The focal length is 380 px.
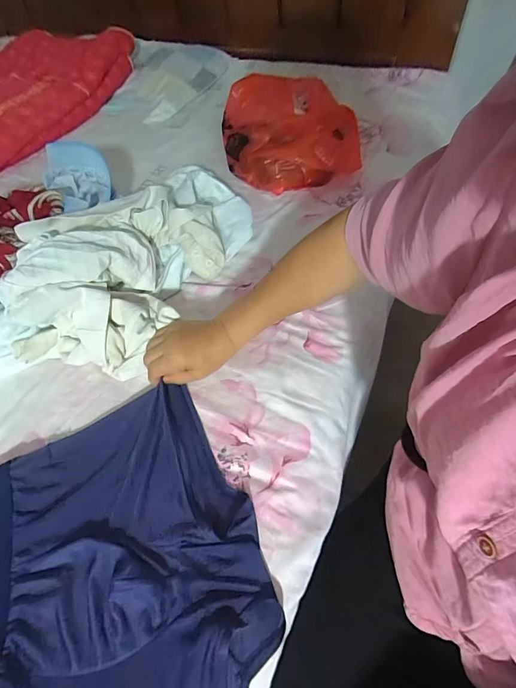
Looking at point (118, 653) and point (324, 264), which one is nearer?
point (118, 653)

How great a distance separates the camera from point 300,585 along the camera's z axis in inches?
14.91

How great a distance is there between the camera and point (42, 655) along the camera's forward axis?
332mm

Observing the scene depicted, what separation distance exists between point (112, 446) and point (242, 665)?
0.836ft

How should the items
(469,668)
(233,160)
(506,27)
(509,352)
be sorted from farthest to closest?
1. (506,27)
2. (233,160)
3. (469,668)
4. (509,352)

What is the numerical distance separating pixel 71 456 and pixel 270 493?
239 millimetres

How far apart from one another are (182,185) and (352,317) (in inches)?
14.75

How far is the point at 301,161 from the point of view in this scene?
0.712 m

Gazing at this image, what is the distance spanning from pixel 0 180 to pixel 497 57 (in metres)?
1.346

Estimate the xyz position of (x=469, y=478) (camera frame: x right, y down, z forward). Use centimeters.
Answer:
(13.9, 8.9, 24.9)

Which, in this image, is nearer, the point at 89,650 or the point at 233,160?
the point at 89,650

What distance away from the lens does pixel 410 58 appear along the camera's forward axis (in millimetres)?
1031

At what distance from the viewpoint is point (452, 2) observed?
985mm

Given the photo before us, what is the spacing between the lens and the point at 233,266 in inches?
25.12

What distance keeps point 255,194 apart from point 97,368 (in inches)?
18.08

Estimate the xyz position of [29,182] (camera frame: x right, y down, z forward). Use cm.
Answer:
(-52.8, -37.3, 87.6)

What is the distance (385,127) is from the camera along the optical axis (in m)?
0.901

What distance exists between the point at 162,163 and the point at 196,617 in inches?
34.04

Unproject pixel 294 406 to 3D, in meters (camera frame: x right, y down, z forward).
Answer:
(0.046, 0.078, 0.472)

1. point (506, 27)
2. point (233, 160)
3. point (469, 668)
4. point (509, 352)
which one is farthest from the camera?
point (506, 27)

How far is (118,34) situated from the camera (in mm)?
1001

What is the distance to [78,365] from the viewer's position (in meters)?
0.531

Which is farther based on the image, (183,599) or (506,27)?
(506,27)
